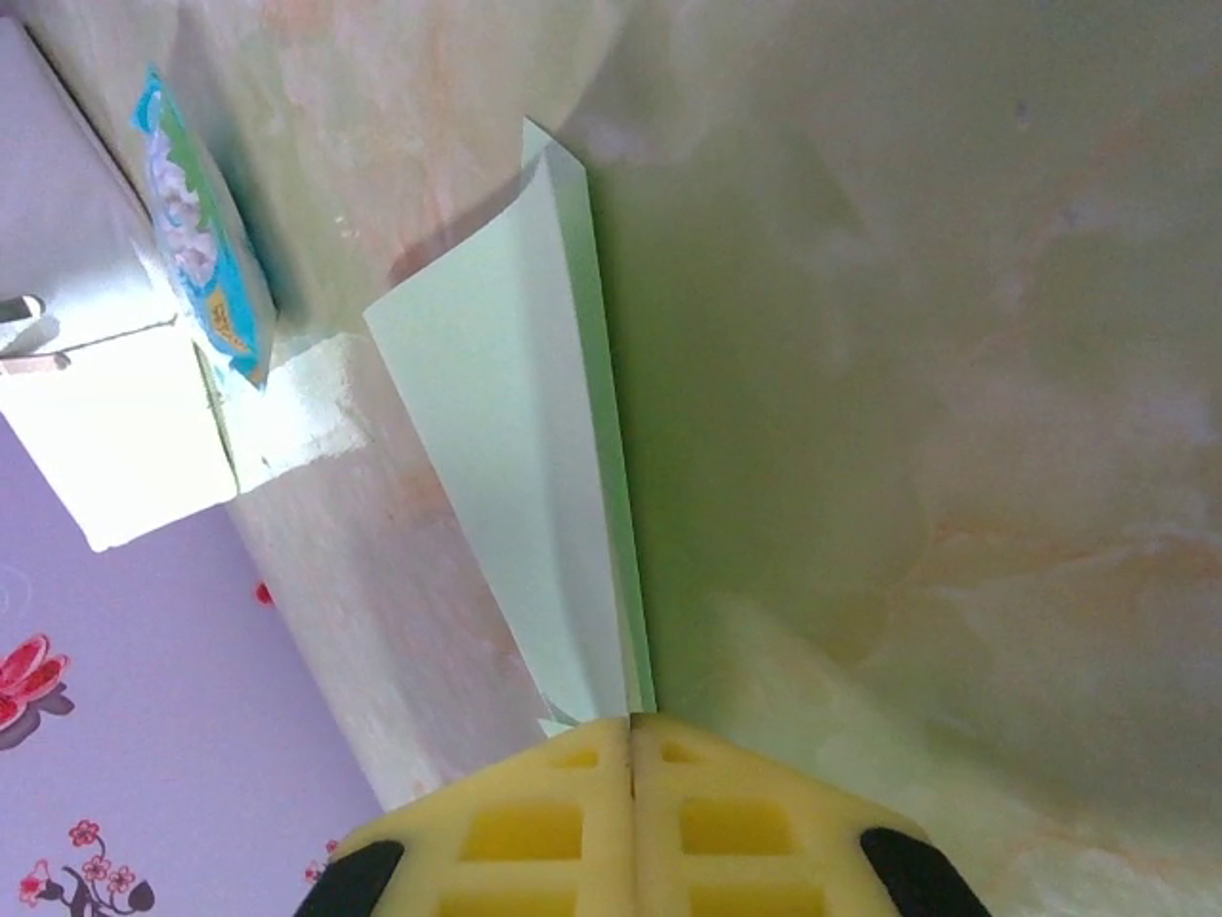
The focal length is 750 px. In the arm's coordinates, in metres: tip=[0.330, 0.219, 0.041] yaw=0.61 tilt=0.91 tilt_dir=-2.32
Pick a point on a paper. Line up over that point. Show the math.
Paper: pixel (489, 339)
Going straight down, the gripper lands at: (779, 642)
Error right in the picture ≈ -0.062 m
Error up in the picture ≈ 0.028 m
Picture right, in the arm's axes = (cos(yaw), sin(yaw)) = (cos(0.61), sin(0.61)) = (0.820, 0.573)
Picture up, in the arm's axes = (-sin(yaw), cos(yaw)) = (-0.573, 0.820)
Move = error right × picture right + error up × picture up = -0.062 × (0.820, 0.573) + 0.028 × (-0.573, 0.820) = (-0.067, -0.013) m
Target = tip + move = (0.330, 0.219) + (-0.067, -0.013) = (0.263, 0.206) m
Distance to move = √((-0.067)² + (-0.013)²) = 0.068 m
Lined up before moving (within 0.02 m)? 0.068 ≥ 0.02, so no
